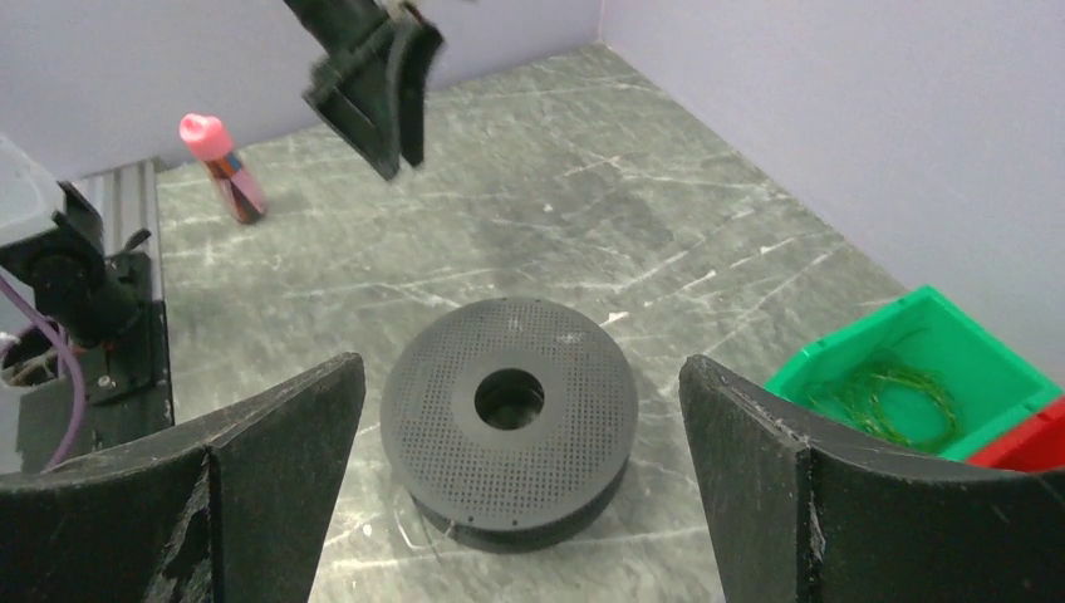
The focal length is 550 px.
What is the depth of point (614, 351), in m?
0.452
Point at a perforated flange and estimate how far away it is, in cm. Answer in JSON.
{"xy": [511, 405], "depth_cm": 46.3}
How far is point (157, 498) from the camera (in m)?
0.069
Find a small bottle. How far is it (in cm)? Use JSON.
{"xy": [201, 131], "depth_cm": 57.1}
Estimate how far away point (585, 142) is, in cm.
74.0
